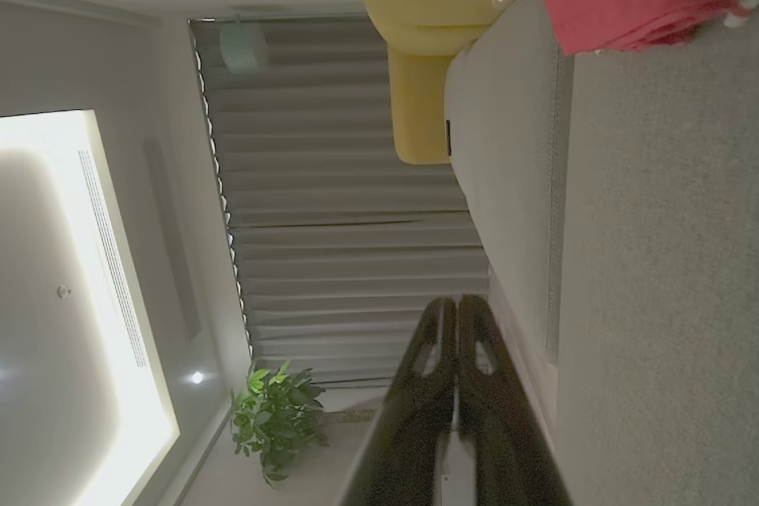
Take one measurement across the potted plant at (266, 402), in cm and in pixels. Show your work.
Real span ≈ 66.2 cm
Edges: (247, 377), (303, 448)
Span in pixels = sqrt((303 - 247)^2 + (448 - 377)^2) = 90 px
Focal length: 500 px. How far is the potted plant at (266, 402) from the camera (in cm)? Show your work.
Depth = focal length * real span / span in pixels = 500 * 66.2 / 90 = 367.8 cm
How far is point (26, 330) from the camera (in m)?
2.249
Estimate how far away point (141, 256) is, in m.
3.260
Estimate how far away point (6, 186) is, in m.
2.164
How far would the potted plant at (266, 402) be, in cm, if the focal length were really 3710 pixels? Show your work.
Depth = focal length * real span / span in pixels = 3710 * 66.2 / 90 = 2728.9 cm
